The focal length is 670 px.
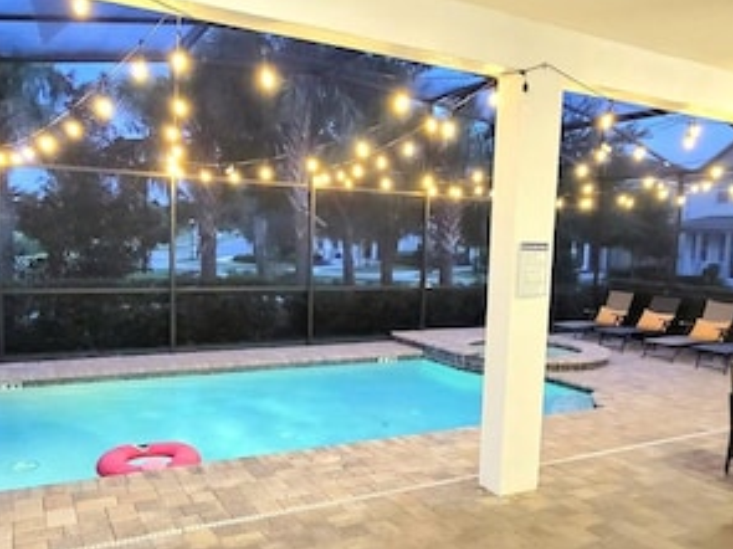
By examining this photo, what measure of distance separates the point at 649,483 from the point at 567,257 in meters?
8.28

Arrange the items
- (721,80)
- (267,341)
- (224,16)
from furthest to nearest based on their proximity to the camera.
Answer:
(267,341) > (721,80) > (224,16)

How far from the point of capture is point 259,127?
31.1 ft

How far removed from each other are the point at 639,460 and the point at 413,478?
175 centimetres

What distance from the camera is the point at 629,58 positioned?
4.39 m

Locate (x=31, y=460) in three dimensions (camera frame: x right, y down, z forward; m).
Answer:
(-2.80, 1.58, 5.66)

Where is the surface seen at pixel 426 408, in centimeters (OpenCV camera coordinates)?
(70, 157, 760)

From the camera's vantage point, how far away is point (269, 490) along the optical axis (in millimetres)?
4109

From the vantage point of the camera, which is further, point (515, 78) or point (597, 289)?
point (597, 289)

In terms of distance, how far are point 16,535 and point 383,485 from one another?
6.77ft

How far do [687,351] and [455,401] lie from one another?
4216mm

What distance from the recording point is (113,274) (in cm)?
873

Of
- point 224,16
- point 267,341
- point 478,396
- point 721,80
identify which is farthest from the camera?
point 267,341

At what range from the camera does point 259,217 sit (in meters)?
9.57

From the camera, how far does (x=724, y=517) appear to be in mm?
3747

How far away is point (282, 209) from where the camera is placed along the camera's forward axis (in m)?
9.72

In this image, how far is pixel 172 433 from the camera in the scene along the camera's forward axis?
6546 millimetres

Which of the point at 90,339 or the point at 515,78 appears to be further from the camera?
the point at 90,339

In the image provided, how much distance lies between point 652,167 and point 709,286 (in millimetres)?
2226

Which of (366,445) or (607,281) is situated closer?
(366,445)

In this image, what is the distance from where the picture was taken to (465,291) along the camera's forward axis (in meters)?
11.2

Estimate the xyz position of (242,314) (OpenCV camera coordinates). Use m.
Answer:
(-1.71, 0.59, 9.42)

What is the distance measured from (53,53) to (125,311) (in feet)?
10.2
